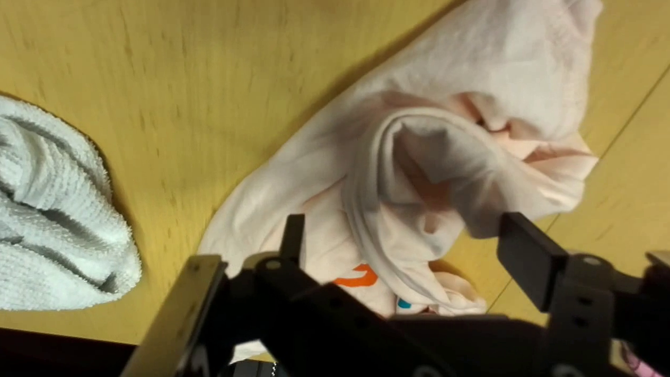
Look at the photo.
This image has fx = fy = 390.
dist the peach t-shirt at (517, 67) to point (481, 70)? Answer: 1.5 cm.
dist point (166, 359) to the white towel at (50, 221)? Answer: 25.5 cm.
dist point (655, 120) to point (600, 97)? Answer: 3.8 cm.
